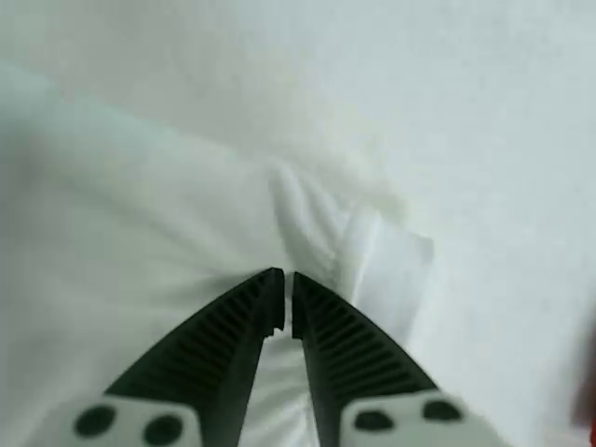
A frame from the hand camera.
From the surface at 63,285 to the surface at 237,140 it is 0.070 meters.
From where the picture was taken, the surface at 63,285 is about 0.130 meters away.
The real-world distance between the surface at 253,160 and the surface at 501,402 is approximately 0.113 meters.
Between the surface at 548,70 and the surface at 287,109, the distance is 0.075 meters.
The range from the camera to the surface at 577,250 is 0.130 meters.
